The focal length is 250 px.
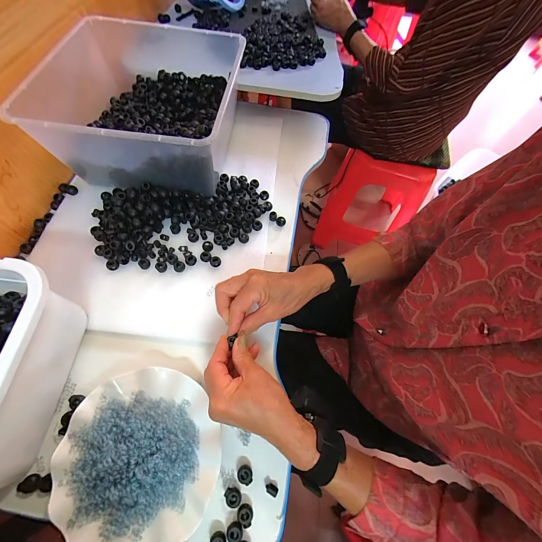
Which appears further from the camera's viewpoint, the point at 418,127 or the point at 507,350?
the point at 418,127

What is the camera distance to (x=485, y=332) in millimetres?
226

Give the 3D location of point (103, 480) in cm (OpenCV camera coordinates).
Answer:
(-18.2, 22.7, 27.4)

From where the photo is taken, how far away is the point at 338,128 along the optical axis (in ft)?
2.841

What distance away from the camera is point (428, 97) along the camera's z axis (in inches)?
24.28

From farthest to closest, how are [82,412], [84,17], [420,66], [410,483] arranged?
1. [420,66]
2. [84,17]
3. [82,412]
4. [410,483]

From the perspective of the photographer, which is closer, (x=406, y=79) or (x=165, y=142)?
(x=165, y=142)

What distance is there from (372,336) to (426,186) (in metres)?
0.666

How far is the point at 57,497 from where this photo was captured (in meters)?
0.274

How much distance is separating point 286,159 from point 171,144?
28.0 cm

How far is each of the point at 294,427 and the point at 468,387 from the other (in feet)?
0.573

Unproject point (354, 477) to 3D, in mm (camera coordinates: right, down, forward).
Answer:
(86, 213, 261)

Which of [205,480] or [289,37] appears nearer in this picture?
[205,480]

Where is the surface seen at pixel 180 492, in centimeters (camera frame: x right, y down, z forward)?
(-10.3, 25.2, 28.8)

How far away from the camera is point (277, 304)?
1.052 feet

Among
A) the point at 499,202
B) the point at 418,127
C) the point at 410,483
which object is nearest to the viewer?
the point at 499,202

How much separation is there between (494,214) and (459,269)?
0.067 m

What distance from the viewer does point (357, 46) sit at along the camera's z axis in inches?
26.99

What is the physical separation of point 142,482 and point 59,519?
8.9 cm

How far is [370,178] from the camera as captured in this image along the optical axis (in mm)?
848

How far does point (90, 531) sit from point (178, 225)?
39.4cm

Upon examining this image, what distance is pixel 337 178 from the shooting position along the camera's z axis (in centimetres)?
113.2

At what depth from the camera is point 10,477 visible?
27.8 cm
